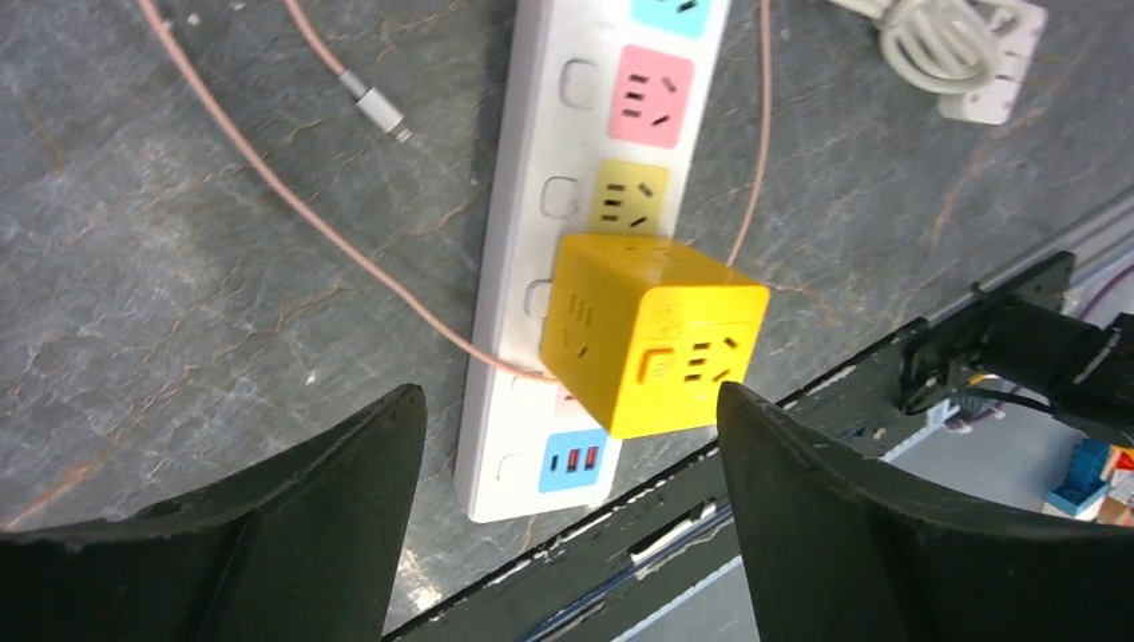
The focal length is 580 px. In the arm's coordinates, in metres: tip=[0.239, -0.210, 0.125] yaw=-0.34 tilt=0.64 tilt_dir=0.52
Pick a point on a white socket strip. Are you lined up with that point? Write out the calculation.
White socket strip: pixel (573, 36)
Going straight down, the gripper lands at: (449, 268)
Error right in the image ≈ 0.043 m
Error up in the image ≈ 0.087 m
Image right, in the arm's axes = (cos(yaw), sin(yaw)) = (cos(-0.34), sin(-0.34)) = (0.943, -0.333)
Image up, in the arm's axes = (-sin(yaw), cos(yaw)) = (0.333, 0.943)
Move = error right × image right + error up × image up = 0.043 × (0.943, -0.333) + 0.087 × (0.333, 0.943) = (0.070, 0.068) m
Target = tip + move = (0.239, -0.210) + (0.070, 0.068) = (0.309, -0.142) m
Length of the move = √(0.070² + 0.068²) = 0.098 m
Lined up (within 0.02 m)? 0.098 ≥ 0.02, so no
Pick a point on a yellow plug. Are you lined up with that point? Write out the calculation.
Yellow plug: pixel (655, 313)
Going straight down, the gripper lands at: (449, 268)
Error right in the image ≈ 0.045 m
Error up in the image ≈ 0.003 m
Image right, in the arm's axes = (cos(yaw), sin(yaw)) = (cos(-0.34), sin(-0.34)) = (0.943, -0.333)
Image up, in the arm's axes = (-sin(yaw), cos(yaw)) = (0.333, 0.943)
Move = error right × image right + error up × image up = 0.045 × (0.943, -0.333) + 0.003 × (0.333, 0.943) = (0.043, -0.012) m
Target = tip + move = (0.239, -0.210) + (0.043, -0.012) = (0.282, -0.222) m
Length of the move = √(0.043² + (-0.012)²) = 0.045 m
Lined up (within 0.02 m)? 0.045 ≥ 0.02, so no
